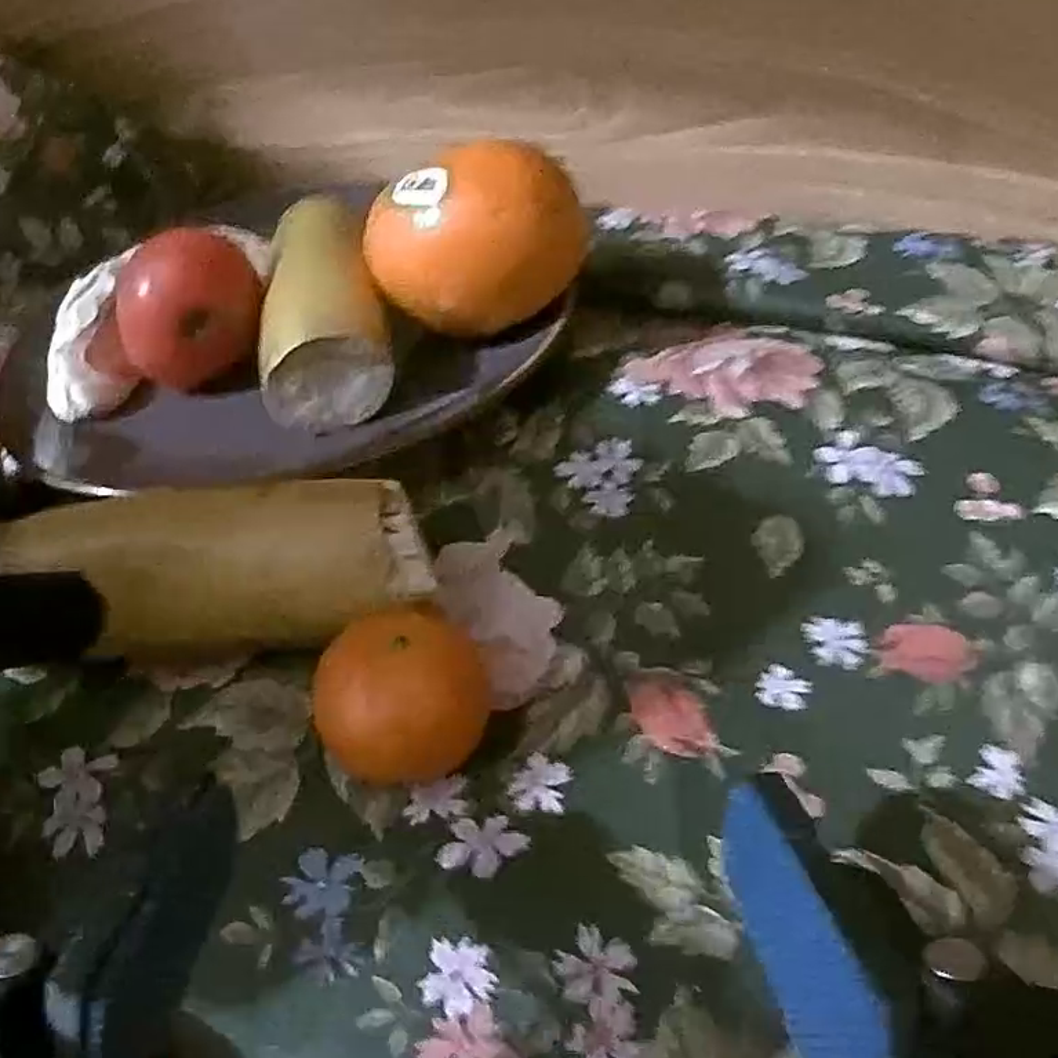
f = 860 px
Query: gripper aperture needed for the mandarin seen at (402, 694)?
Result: Around 33 millimeters.
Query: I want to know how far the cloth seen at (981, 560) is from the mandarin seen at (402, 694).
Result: Around 147 millimeters.
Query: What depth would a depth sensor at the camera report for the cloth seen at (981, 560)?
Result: Around 187 millimeters.
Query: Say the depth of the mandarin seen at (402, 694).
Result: Around 149 millimeters.
